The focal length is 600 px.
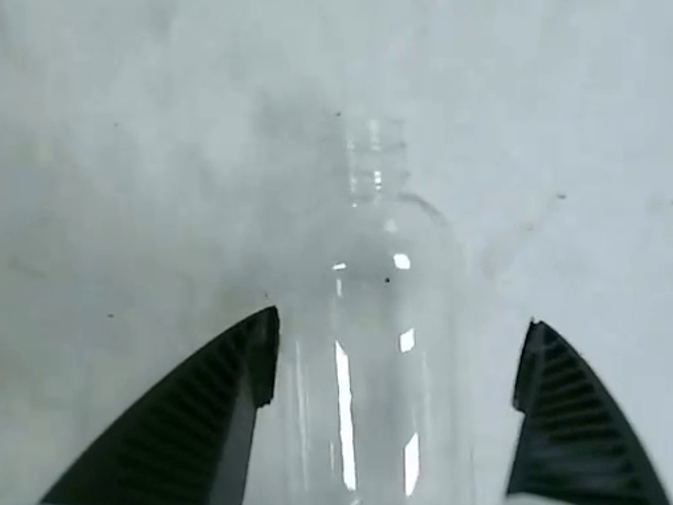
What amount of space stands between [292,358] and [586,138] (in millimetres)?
99

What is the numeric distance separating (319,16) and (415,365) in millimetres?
93

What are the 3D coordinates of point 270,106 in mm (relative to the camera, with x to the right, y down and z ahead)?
(-16, -37, 151)

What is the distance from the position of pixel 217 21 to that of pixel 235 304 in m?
0.070

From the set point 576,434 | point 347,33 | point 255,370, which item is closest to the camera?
point 576,434

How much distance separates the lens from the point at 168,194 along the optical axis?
14.8 centimetres

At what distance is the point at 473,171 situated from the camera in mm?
159

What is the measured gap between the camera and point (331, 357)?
0.507 ft

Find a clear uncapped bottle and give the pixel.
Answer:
(379, 351)

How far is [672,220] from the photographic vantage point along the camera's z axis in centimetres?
16.8

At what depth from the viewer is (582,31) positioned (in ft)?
0.536

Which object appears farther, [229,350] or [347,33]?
[347,33]

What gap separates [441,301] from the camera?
0.521 ft

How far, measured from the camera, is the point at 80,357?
0.146 metres

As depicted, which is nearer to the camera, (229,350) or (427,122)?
(229,350)

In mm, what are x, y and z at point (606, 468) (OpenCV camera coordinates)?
(40, 32, 87)

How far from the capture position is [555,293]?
0.164m

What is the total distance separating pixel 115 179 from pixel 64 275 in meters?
0.026
